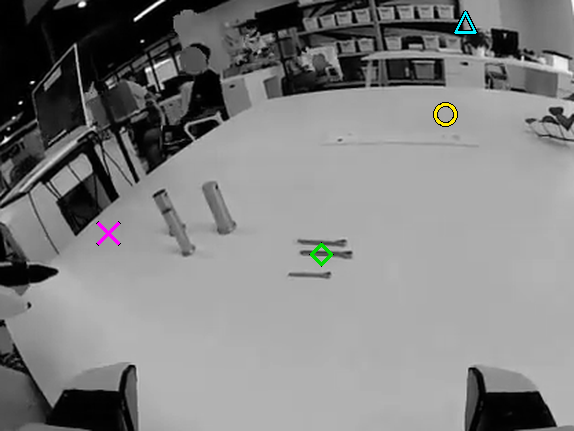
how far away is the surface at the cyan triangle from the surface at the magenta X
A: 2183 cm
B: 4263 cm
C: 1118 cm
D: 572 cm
D
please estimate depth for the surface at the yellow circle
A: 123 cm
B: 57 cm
B
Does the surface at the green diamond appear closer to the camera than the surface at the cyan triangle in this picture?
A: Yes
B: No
A
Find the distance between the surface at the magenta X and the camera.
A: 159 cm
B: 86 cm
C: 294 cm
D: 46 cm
D
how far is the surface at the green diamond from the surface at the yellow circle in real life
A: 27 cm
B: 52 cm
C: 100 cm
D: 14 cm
B
